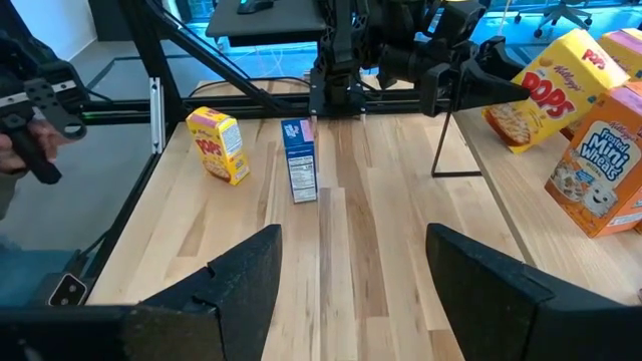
Toward which side of the image, left or right, must the orange box at (594, 185) move to be horizontally centred? Answer in JSON.

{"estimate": "left"}

Is the gripper located left or right of the yellow cereal box at (213, 125) in the camera view? Answer in JSON.

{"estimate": "right"}

To get to the orange box at (594, 185), which way along the depth axis does the yellow cereal box at (213, 125) move, closer to the camera or farther from it? Answer in JSON.

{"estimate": "closer"}

Is the yellow cereal box at (213, 125) down or up from the orange box at (594, 185), going by the image? Answer in JSON.

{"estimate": "up"}

